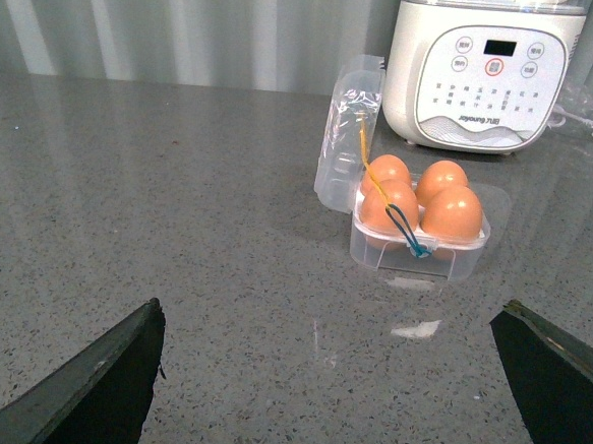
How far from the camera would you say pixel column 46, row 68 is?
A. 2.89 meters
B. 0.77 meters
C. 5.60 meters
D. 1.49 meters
B
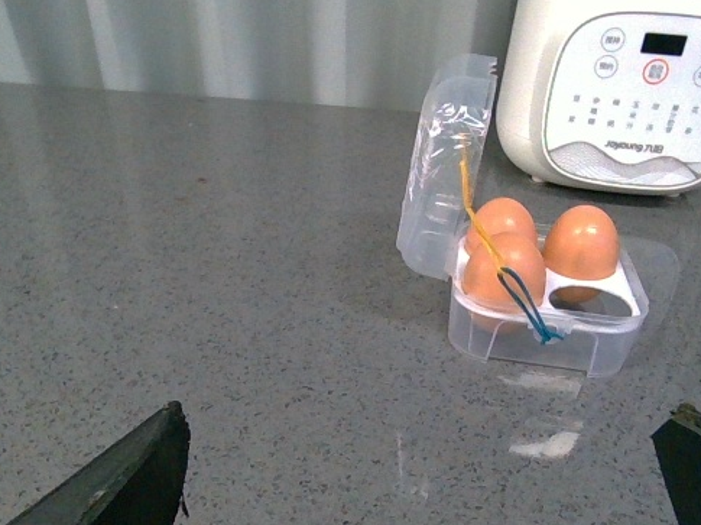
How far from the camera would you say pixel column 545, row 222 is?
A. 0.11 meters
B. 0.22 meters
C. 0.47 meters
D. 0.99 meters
C
